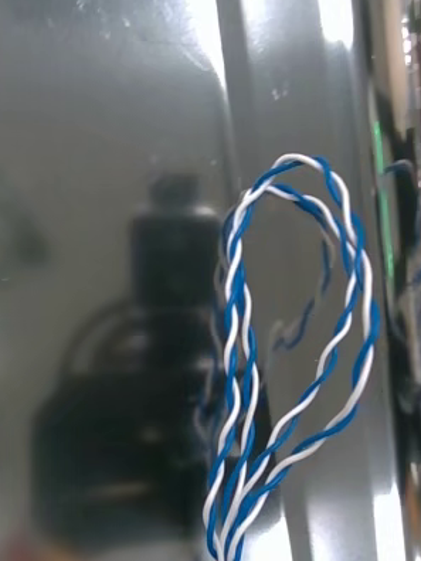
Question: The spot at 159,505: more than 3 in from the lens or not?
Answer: Yep.

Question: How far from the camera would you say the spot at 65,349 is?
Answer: 11.9 cm.

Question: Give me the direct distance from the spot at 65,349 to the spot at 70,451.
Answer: 2.3 cm.

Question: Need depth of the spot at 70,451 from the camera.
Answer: 12.0 cm.

